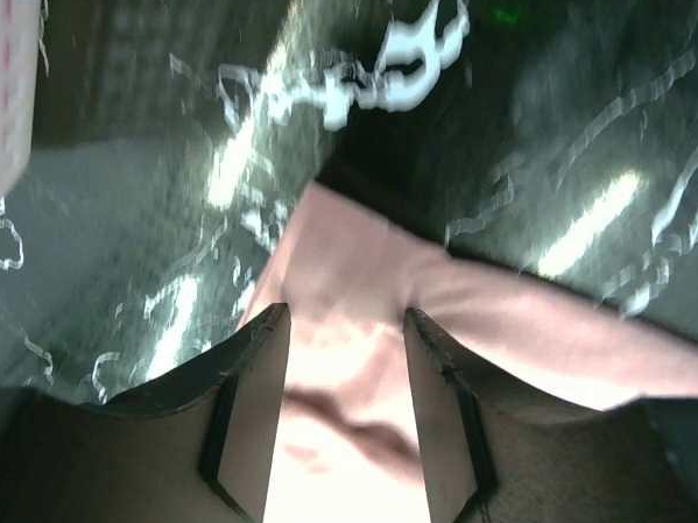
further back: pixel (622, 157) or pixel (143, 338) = Pixel (143, 338)
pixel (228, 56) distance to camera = 11 centimeters
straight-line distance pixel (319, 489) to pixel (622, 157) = 17 centimeters
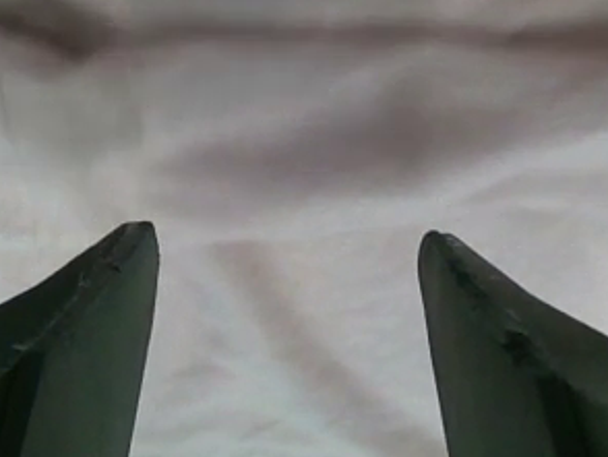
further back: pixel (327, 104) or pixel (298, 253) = Pixel (298, 253)
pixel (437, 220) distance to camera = 21 centimeters
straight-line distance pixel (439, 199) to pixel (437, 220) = 3 centimeters
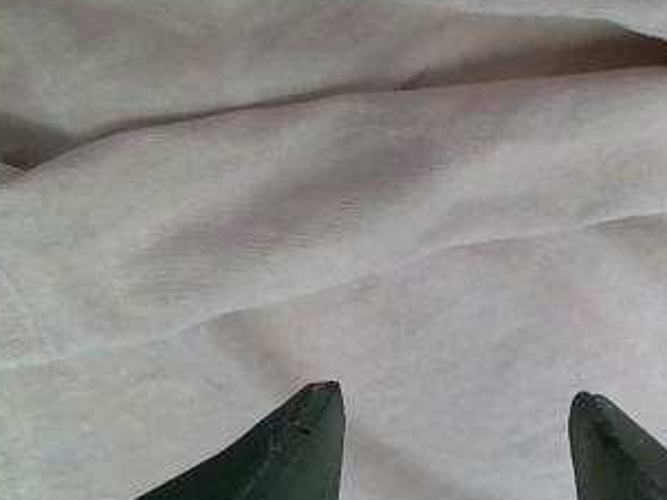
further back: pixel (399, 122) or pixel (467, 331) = Pixel (467, 331)
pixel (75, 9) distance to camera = 19 centimeters
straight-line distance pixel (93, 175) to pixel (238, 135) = 3 centimeters
